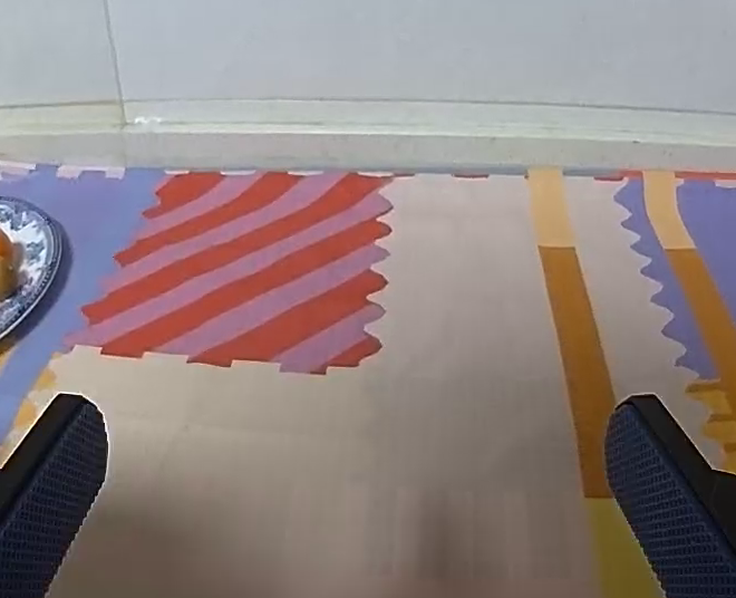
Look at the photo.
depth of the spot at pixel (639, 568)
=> Maybe 25.8 cm.
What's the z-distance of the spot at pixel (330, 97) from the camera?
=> It's about 48.4 cm away.
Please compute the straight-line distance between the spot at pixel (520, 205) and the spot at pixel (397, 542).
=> About 27.1 cm, straight-line.
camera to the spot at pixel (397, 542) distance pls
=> Its depth is about 27.8 cm.
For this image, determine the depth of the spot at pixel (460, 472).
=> Approximately 30.6 cm.
